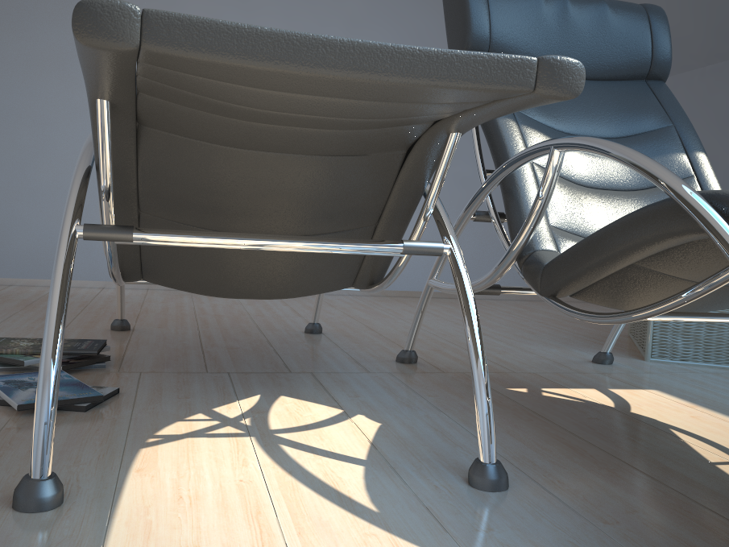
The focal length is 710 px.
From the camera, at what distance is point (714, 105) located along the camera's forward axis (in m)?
4.13

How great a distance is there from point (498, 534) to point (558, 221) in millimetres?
942

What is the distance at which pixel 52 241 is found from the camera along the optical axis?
4.11m

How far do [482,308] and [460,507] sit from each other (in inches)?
122

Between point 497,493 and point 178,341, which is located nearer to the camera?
point 497,493

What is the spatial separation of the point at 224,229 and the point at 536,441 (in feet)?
2.77

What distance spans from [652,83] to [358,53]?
1760 millimetres

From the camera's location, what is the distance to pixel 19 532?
1014 mm

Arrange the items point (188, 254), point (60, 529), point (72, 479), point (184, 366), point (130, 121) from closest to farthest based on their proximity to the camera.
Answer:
1. point (60, 529)
2. point (72, 479)
3. point (130, 121)
4. point (188, 254)
5. point (184, 366)

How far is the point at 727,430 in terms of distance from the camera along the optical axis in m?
1.79

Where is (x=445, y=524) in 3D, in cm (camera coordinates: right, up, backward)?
(13, -39, -113)

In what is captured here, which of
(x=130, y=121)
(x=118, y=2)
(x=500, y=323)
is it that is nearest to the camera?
(x=118, y=2)

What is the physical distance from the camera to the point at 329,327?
10.3 ft

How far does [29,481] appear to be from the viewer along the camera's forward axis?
1099 mm

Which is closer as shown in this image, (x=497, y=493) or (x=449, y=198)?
(x=497, y=493)

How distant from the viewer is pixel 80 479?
1.22 meters

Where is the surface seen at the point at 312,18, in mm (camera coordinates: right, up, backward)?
(-318, 1572, -4388)

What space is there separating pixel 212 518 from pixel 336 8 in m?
3.89

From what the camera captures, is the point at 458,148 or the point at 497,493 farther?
the point at 458,148

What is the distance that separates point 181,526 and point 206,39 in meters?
0.70

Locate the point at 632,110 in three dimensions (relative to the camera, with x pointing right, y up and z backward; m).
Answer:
(0.82, 0.50, -2.17)

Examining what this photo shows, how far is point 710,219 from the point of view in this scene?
1.07m

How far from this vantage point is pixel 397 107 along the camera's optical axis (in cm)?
102
